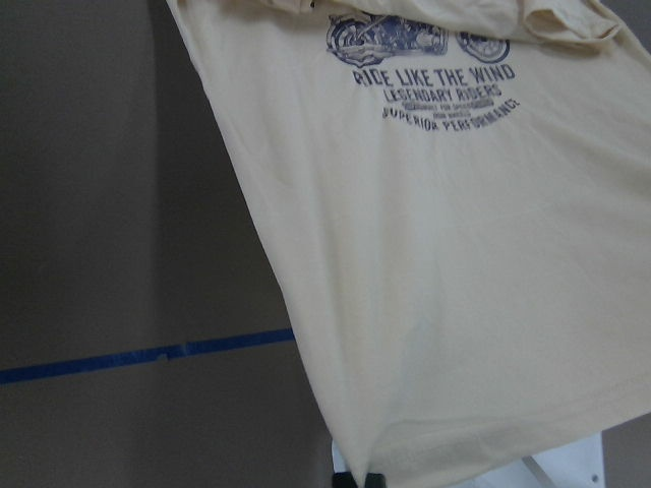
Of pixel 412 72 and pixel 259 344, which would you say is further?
pixel 412 72

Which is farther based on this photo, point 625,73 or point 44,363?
point 625,73

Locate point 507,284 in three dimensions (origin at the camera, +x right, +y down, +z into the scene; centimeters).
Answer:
(13.2, 2.7, 34.6)

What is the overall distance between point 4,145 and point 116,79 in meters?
0.092

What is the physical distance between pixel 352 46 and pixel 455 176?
0.133 m

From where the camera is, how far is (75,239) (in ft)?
1.136

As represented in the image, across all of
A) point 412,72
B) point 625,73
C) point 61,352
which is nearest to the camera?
point 61,352

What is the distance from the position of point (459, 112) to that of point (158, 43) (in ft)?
0.809

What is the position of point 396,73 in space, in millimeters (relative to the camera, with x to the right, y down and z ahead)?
(57, -141, 385)

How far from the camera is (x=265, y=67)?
0.359m

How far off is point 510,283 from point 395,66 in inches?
7.65

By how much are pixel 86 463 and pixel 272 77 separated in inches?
12.25

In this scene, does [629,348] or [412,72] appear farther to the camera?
[412,72]

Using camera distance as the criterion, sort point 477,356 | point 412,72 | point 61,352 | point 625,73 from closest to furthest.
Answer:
point 477,356, point 61,352, point 412,72, point 625,73

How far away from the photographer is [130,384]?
1.124 ft

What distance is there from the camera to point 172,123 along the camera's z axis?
0.362 m

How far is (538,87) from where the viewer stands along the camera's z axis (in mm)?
426

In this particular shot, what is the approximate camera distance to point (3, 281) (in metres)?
0.333

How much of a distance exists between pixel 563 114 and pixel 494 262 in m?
0.177

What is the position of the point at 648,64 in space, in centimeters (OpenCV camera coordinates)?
(31.7, -18.0, 46.2)

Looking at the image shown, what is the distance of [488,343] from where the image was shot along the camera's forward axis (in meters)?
0.326

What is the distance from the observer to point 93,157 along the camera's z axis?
351 mm

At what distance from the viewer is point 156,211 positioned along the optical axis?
36.1cm
